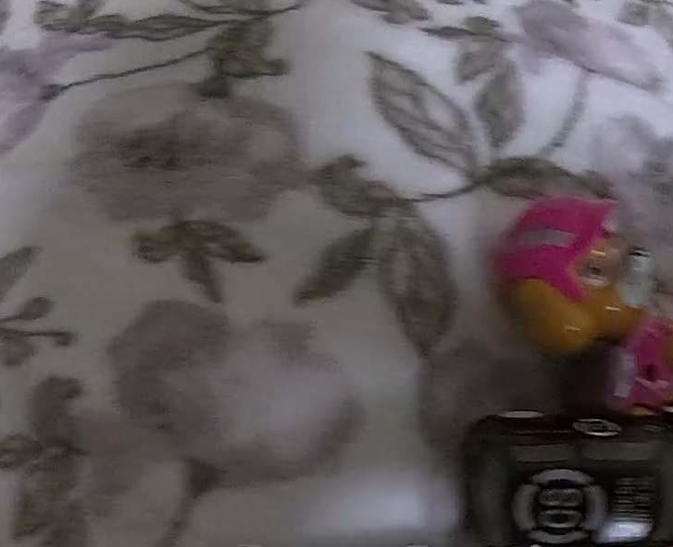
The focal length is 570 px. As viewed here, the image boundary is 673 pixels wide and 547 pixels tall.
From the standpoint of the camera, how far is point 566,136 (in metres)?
0.186

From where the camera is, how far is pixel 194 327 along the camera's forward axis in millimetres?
148

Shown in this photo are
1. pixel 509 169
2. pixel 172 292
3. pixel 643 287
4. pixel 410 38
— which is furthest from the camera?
pixel 410 38

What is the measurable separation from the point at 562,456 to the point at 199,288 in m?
0.102

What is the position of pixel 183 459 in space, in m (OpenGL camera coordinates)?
(-0.040, -0.045, -0.134)

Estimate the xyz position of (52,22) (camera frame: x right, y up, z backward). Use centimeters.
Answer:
(-11.5, 10.8, -19.3)

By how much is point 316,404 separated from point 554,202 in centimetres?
8.0

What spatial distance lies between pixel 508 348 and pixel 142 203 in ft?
0.375

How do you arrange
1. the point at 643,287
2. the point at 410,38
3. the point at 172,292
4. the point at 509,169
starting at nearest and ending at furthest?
the point at 643,287 < the point at 172,292 < the point at 509,169 < the point at 410,38

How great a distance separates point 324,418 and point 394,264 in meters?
0.048

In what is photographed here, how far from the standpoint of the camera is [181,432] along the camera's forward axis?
13.6cm

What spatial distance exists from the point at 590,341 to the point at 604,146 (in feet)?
0.303

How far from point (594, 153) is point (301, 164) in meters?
0.102

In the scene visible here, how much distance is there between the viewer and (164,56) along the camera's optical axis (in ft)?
0.610

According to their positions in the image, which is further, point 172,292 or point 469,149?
point 469,149

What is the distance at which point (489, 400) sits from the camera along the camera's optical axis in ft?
0.480

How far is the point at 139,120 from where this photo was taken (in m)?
0.174

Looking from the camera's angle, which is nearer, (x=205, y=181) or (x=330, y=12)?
(x=205, y=181)

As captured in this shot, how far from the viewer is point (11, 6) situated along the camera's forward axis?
198 millimetres

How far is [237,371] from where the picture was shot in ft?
0.473

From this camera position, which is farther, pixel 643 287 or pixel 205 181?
pixel 205 181

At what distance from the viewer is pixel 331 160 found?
0.565 feet

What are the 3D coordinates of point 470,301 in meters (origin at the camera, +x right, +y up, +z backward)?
(0.038, -0.008, -0.157)
